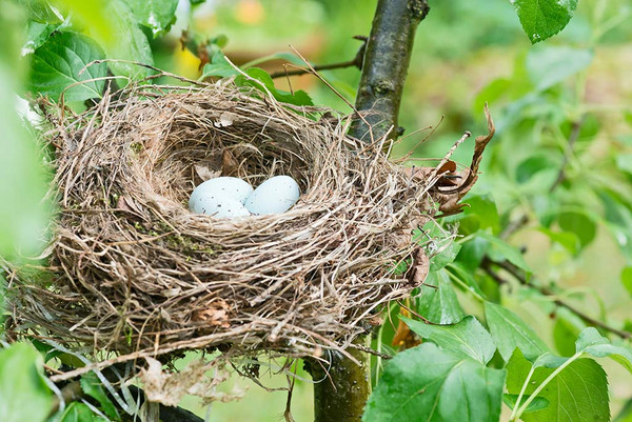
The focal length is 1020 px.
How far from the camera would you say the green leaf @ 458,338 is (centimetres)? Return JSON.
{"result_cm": 35.5}

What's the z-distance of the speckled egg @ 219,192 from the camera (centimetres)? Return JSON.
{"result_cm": 46.1}

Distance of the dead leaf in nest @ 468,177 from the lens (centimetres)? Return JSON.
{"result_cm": 38.8}

